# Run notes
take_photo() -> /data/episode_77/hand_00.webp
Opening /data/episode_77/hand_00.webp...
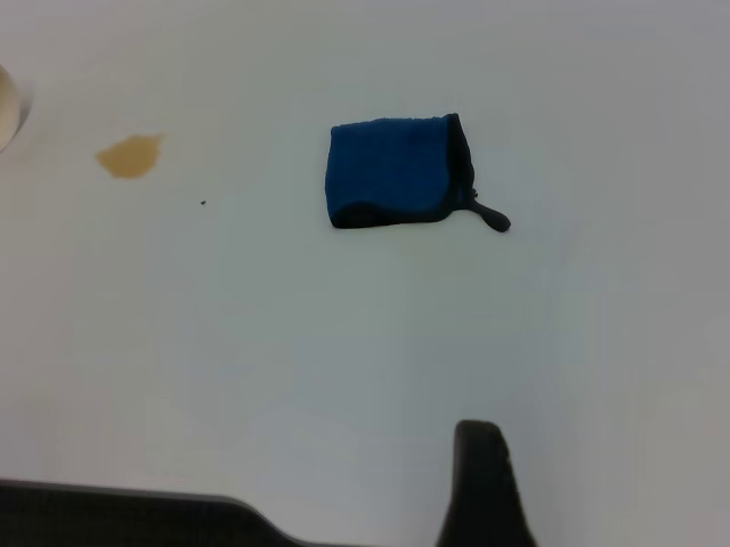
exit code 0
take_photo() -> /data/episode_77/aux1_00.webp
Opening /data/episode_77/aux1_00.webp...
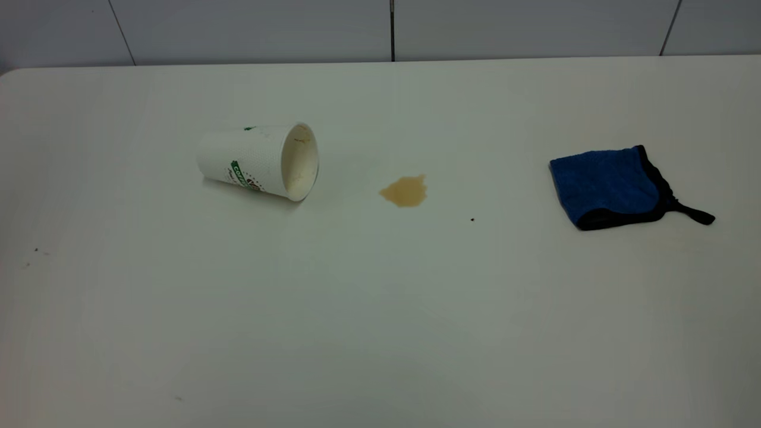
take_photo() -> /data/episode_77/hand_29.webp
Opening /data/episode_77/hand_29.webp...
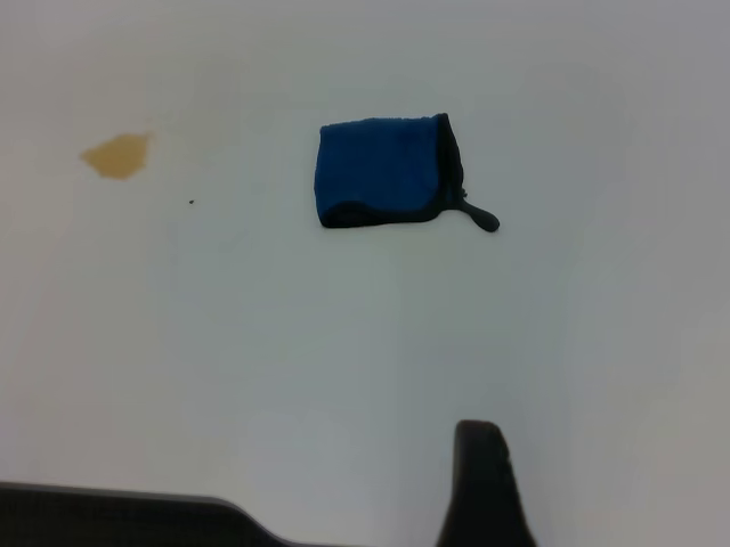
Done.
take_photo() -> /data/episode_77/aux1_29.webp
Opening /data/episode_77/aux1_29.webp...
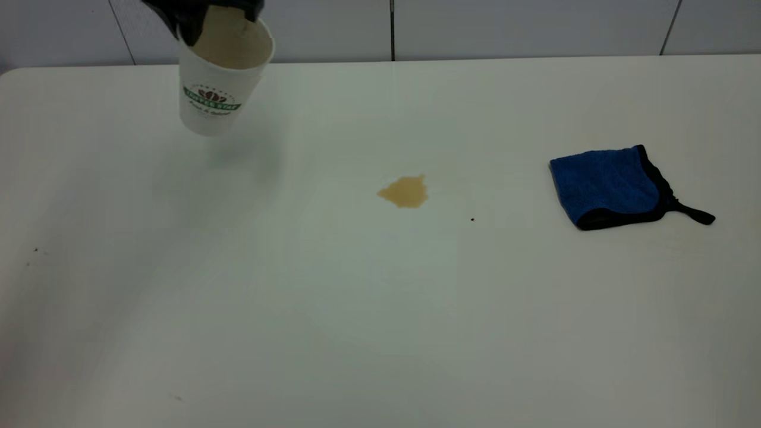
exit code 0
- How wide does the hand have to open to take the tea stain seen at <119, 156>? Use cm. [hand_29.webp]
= 5.1
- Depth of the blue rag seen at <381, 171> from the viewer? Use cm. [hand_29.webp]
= 59.2
